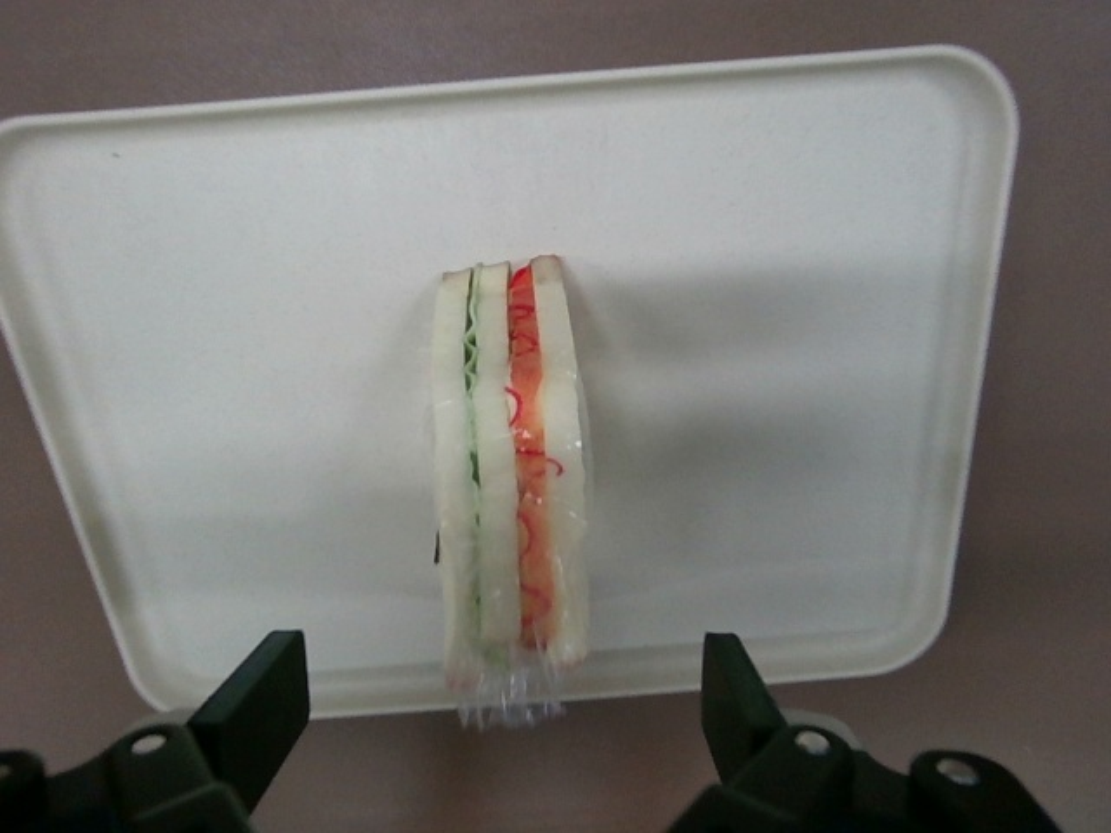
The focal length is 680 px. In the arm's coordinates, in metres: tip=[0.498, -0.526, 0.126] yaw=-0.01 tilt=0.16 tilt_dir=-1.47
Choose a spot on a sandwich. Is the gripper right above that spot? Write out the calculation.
Sandwich: pixel (511, 471)
Where the gripper would land: (515, 565)
Error right in the image ≈ -0.001 m
Error up in the image ≈ 0.026 m
Image right, in the arm's axes = (cos(yaw), sin(yaw)) = (cos(-0.01), sin(-0.01)) = (1.000, -0.010)
Image up, in the arm's axes = (-sin(yaw), cos(yaw)) = (0.010, 1.000)
Move = error right × image right + error up × image up = -0.001 × (1.000, -0.010) + 0.026 × (0.010, 1.000) = (-0.001, 0.026) m
Target = tip + move = (0.498, -0.526) + (-0.001, 0.026) = (0.497, -0.500) m
Length of the move = √((-0.001)² + 0.026²) = 0.026 m
Lined up (within 0.02 m)? 0.026 ≥ 0.02, so no
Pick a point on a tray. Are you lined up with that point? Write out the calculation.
Tray: pixel (210, 295)
Where the gripper would land: (515, 565)
Error right in the image ≈ -0.119 m
Error up in the image ≈ 0.069 m
Image right, in the arm's axes = (cos(yaw), sin(yaw)) = (cos(-0.01), sin(-0.01)) = (1.000, -0.010)
Image up, in the arm's axes = (-sin(yaw), cos(yaw)) = (0.010, 1.000)
Move = error right × image right + error up × image up = -0.119 × (1.000, -0.010) + 0.069 × (0.010, 1.000) = (-0.118, 0.070) m
Target = tip + move = (0.498, -0.526) + (-0.118, 0.070) = (0.380, -0.456) m
Length of the move = √((-0.118)² + 0.070²) = 0.137 m
Lined up (within 0.02 m)? 0.137 ≥ 0.02, so no
